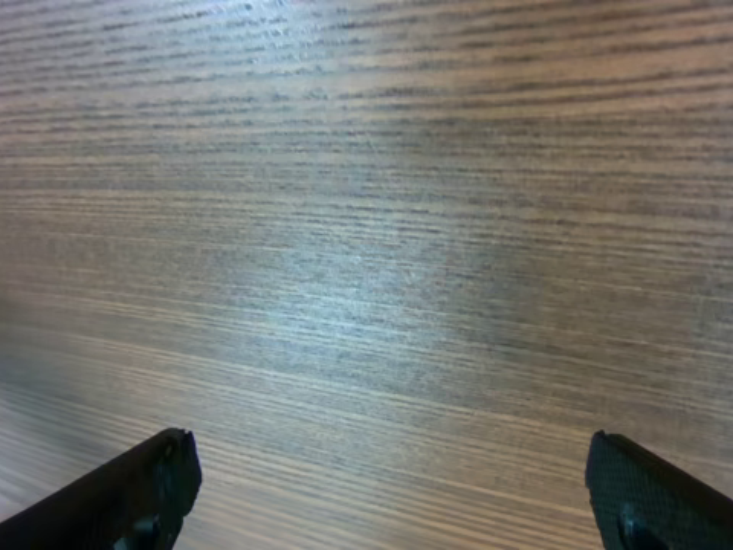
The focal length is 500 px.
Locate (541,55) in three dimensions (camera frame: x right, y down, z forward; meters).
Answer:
(0.033, -0.041, 0.091)

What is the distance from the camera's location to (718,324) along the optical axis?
103 millimetres

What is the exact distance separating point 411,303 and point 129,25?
10.0 cm

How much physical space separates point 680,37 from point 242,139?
3.85 inches

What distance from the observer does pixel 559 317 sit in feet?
0.385

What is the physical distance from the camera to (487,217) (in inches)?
4.41

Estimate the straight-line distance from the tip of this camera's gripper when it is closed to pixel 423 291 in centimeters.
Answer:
4.7

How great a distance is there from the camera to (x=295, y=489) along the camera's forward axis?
20.6 cm

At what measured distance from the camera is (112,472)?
0.073 metres

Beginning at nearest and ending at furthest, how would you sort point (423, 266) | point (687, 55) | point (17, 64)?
1. point (687, 55)
2. point (423, 266)
3. point (17, 64)

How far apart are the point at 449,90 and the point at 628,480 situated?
7.9 centimetres

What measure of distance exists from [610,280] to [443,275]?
39mm

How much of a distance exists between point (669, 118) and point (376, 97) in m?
0.058

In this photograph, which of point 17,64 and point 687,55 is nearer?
point 687,55

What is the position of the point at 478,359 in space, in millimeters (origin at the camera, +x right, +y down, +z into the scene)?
(31, 23, 134)

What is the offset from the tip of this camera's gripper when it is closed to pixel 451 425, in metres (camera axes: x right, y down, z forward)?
(0.021, 0.012, 0.056)

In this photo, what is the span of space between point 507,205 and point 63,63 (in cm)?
12.6

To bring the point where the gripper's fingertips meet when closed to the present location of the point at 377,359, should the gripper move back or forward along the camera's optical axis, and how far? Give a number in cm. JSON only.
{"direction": "forward", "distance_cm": 5.4}

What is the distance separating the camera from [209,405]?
0.652 ft

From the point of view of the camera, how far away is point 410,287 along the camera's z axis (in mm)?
131

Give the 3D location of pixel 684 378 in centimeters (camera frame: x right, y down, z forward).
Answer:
(7.5, 2.4, 11.2)

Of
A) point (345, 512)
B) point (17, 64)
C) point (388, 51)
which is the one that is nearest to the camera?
point (388, 51)

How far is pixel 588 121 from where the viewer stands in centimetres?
9.3

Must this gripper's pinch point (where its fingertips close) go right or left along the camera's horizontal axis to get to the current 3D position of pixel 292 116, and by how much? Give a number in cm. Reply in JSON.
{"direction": "left", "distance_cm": 2.2}

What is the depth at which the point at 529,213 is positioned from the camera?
4.23 inches

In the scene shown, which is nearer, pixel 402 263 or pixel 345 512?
pixel 402 263

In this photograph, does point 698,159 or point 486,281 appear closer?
point 698,159
